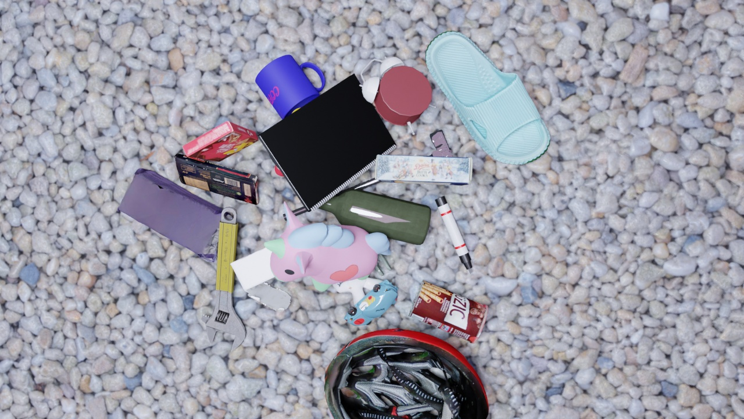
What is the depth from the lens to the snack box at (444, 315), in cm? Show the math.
Edges: (416, 298), (484, 325)
Physical span across the line of sight: about 12.7 cm
Apparent span = sqrt((484 - 416)^2 + (325 - 298)^2) = 73 px
Focal length: about 530 px
Depth = focal length * physical span / apparent span = 530 * 12.7 / 73 = 92.2 cm
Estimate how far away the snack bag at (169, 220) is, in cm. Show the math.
Edges: (126, 191), (217, 241)
Physical span across the line of sight: about 18.9 cm
Apparent span = sqrt((217 - 126)^2 + (241 - 191)^2) = 104 px
Depth = focal length * physical span / apparent span = 530 * 18.9 / 104 = 96.3 cm
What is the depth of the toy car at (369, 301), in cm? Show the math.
Edges: (352, 325), (393, 284)
Physical span across the line of sight: about 10.2 cm
Apparent span = sqrt((393 - 352)^2 + (325 - 284)^2) = 58 px
Depth = focal length * physical span / apparent span = 530 * 10.2 / 58 = 93.2 cm
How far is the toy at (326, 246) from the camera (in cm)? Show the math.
Edges: (266, 242), (370, 274)
Physical span across the line of sight: about 17.4 cm
Apparent span = sqrt((370 - 266)^2 + (274 - 242)^2) = 109 px
Depth = focal length * physical span / apparent span = 530 * 17.4 / 109 = 84.6 cm
